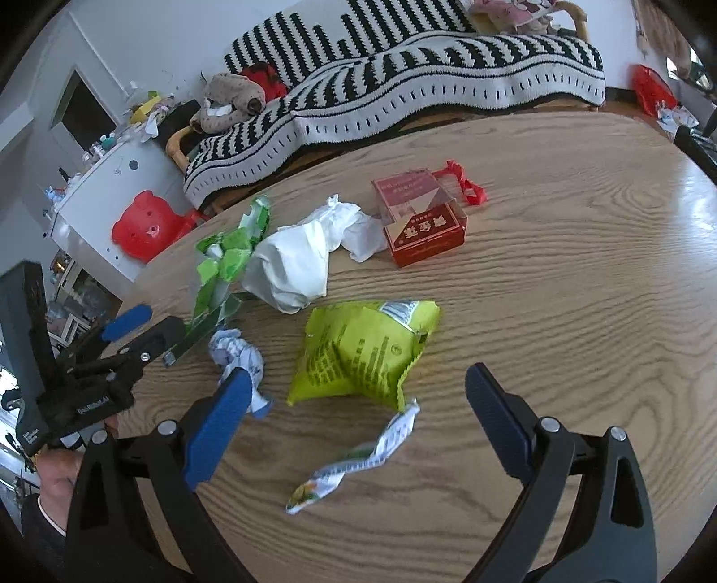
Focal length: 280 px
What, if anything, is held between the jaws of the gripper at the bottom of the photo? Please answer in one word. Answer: Nothing
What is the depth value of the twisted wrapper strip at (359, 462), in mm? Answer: 129
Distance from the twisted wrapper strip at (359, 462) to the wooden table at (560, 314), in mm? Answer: 151
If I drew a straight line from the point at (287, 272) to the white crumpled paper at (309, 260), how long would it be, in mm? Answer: 18
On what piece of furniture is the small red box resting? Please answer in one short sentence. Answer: The small red box is resting on the wooden table.
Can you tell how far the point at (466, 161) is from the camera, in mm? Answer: 255
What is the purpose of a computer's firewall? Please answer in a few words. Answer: Blocking unauthorised network traffic
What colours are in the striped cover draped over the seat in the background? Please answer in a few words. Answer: Black and white
